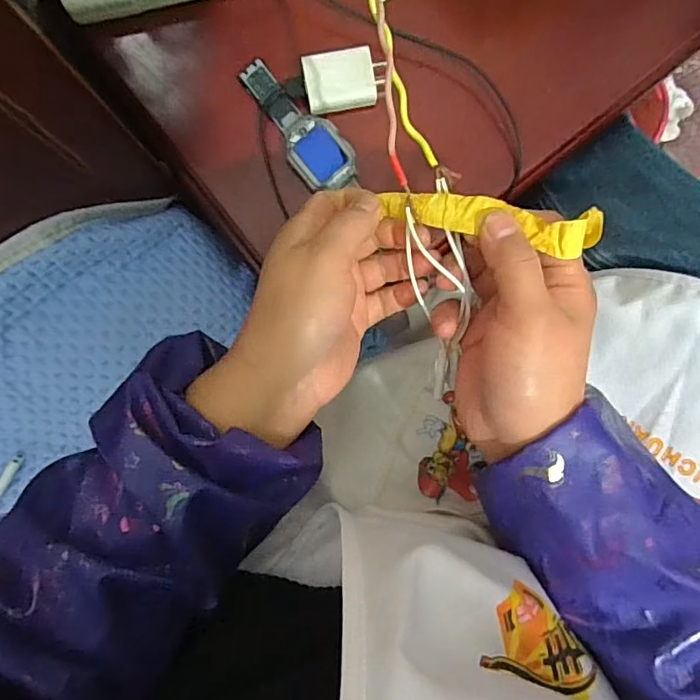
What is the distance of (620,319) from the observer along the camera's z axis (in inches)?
13.37

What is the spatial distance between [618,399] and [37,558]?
13.02 inches

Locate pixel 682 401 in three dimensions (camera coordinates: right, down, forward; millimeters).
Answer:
(203, 31, 328)

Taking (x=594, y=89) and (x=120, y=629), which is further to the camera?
(x=594, y=89)

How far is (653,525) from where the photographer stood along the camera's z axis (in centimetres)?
23.4

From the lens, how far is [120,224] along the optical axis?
41.2 cm

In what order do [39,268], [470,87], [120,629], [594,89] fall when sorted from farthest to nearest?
[594,89]
[470,87]
[39,268]
[120,629]

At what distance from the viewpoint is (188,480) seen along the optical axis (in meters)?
0.23

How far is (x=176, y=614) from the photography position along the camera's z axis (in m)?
0.26

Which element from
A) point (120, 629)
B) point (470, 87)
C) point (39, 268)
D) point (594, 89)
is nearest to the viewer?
point (120, 629)

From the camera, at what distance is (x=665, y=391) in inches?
13.05

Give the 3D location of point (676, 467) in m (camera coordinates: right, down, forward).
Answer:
(0.200, 0.072, 0.330)

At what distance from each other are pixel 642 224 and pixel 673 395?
0.14 metres

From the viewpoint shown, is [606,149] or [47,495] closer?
[47,495]

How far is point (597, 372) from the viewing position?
0.35 metres

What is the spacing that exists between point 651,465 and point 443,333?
114 millimetres

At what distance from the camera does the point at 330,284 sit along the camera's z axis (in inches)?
9.65

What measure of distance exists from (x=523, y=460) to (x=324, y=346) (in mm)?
105

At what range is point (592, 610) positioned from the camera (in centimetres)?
24.6

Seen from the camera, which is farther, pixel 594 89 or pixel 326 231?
pixel 594 89

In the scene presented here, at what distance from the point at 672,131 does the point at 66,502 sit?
3.110 ft

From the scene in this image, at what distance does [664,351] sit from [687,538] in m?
0.13

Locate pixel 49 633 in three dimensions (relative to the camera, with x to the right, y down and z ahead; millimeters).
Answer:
(-125, 118, 223)
